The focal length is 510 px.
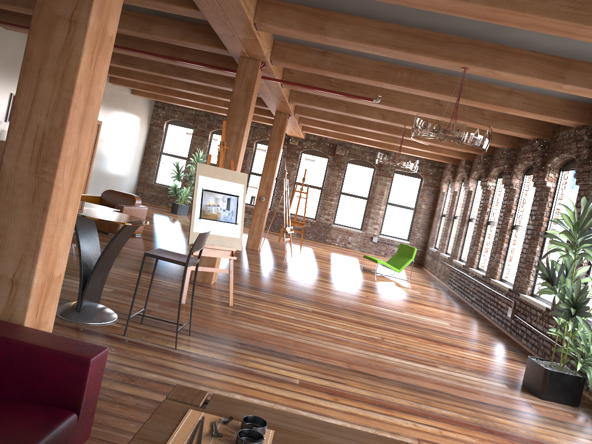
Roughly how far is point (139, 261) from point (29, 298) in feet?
16.4

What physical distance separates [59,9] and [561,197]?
7.39 metres

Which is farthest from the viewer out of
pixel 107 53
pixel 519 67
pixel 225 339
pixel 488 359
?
pixel 488 359

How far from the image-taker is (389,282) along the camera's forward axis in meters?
11.0

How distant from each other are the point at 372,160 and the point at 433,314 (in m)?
8.11

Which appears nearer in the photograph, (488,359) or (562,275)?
(562,275)

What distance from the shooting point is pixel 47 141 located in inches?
97.4

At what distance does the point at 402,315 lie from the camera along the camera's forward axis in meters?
7.69

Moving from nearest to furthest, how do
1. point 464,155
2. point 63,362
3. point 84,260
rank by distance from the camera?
point 63,362 < point 84,260 < point 464,155

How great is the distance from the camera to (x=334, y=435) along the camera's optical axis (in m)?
2.12

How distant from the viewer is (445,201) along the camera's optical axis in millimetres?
15231

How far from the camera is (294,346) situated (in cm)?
504

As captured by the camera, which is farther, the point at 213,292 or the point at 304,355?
the point at 213,292

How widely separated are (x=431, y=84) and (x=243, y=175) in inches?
107

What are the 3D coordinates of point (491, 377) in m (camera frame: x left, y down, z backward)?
(-2.10, 1.92, -5.49)

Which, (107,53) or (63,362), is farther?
(107,53)

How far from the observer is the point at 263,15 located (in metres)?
5.35

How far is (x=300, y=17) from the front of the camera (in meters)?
5.32

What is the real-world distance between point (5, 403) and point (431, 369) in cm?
416

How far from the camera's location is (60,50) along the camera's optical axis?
2467 millimetres

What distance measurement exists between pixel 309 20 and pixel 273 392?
364 centimetres

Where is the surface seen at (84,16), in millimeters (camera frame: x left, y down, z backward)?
(1014, -873, -2458)

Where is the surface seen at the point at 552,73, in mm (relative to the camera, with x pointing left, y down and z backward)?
(-2585, -1253, -5151)
